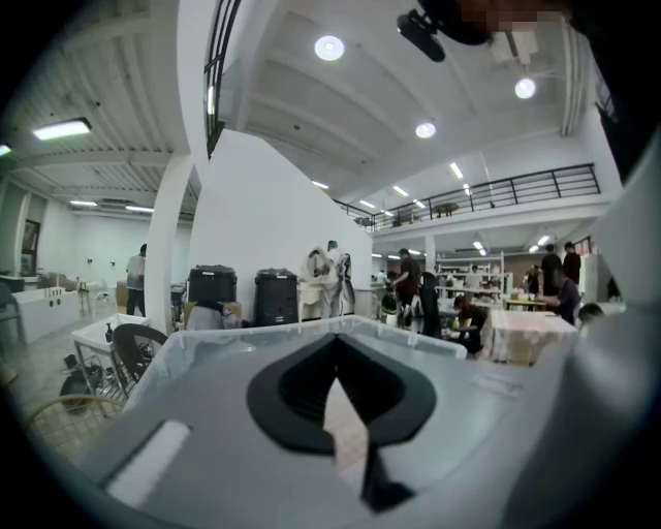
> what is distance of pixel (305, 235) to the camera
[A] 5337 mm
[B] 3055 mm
B
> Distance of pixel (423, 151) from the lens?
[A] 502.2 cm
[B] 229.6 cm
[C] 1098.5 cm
A
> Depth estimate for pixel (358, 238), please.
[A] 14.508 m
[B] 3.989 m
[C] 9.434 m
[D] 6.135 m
B
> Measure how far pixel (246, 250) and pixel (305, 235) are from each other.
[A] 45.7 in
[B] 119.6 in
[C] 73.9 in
A
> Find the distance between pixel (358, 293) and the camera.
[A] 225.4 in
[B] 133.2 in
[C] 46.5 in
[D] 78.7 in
B
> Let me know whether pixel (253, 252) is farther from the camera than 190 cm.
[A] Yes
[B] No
A
